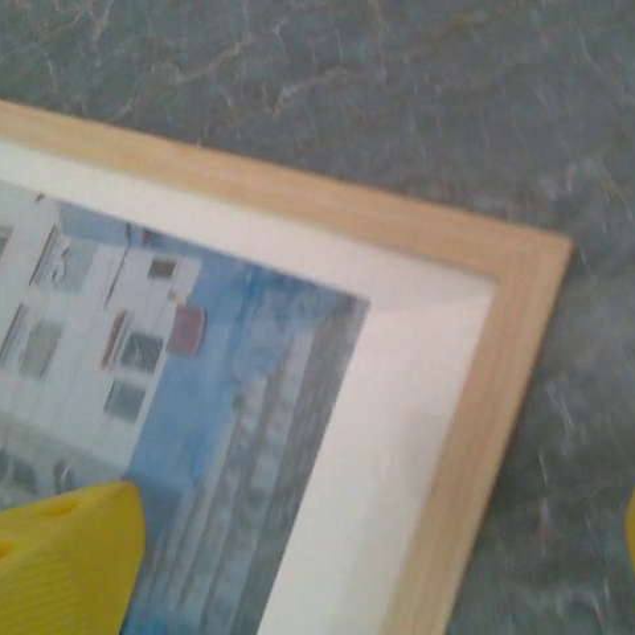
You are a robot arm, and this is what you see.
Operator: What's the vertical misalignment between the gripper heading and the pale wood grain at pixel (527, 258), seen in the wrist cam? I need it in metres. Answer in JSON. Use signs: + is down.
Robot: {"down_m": -0.005}
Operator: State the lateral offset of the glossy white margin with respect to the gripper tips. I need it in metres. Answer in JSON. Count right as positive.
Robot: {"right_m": 0.007}
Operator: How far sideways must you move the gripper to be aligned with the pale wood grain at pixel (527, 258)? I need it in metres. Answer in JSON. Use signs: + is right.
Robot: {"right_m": 0.054}
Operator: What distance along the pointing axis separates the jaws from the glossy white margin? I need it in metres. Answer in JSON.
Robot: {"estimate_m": 0.109}
